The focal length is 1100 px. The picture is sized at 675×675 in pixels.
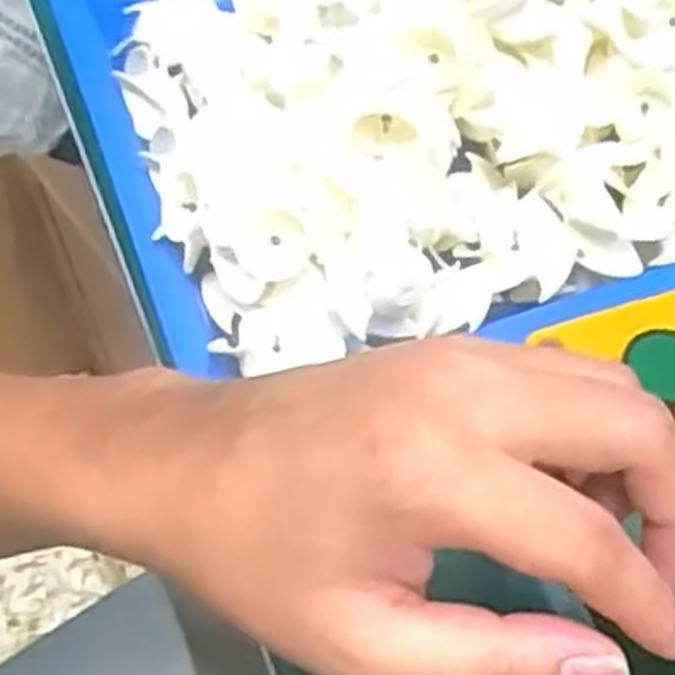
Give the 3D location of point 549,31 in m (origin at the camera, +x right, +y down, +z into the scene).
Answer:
(0.082, -0.117, 0.423)

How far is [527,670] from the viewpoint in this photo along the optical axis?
241 millimetres

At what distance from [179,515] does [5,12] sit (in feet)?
2.677

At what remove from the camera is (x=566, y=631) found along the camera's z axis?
9.61 inches

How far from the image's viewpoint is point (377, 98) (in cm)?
37.9

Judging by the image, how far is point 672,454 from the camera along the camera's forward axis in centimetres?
24.3

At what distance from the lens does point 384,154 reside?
395 mm

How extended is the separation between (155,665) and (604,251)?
30.6 cm

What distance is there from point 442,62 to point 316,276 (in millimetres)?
110

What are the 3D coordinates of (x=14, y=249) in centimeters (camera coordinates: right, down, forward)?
(-27.6, -7.5, 98.7)

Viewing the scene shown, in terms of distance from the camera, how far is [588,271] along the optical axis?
1.283ft

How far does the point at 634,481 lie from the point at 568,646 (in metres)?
0.041

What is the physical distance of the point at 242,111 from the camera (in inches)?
16.63

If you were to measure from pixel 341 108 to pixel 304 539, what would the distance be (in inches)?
7.29

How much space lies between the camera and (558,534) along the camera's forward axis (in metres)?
0.231

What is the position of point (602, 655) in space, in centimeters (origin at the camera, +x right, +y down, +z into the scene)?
(6.0, 7.2, 24.3)

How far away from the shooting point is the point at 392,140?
39.3 centimetres

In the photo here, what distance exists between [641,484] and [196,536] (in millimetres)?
104
